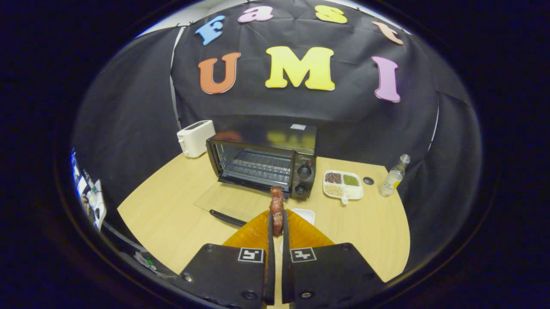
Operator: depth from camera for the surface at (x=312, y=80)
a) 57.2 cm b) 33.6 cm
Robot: a
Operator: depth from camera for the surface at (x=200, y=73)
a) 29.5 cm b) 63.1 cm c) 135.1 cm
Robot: b
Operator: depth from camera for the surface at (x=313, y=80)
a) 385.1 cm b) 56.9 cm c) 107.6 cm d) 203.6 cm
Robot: b
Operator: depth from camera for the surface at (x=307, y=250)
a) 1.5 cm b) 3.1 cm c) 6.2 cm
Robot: c
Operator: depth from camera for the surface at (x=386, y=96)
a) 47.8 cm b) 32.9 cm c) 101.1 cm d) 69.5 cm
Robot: a
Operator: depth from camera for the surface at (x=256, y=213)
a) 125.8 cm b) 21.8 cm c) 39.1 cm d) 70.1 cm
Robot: c
